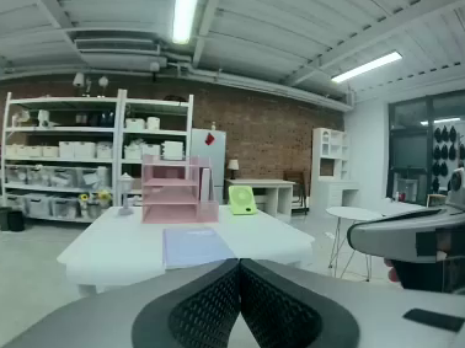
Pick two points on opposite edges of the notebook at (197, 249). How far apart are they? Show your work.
Physical size: about 19.4 cm
Endpoints: (162, 249), (230, 249)
Size in pixels = 230 - 162 = 68 px
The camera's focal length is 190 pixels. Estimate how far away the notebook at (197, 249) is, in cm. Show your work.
Distance from the camera = focal length * physical size / size in pixels = 190 * 19.4 / 68 = 54.2 cm
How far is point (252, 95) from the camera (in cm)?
355.5
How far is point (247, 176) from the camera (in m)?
3.595
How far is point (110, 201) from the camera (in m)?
2.264
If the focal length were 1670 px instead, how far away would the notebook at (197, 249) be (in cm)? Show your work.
Distance from the camera = focal length * physical size / size in pixels = 1670 * 19.4 / 68 = 476.4 cm
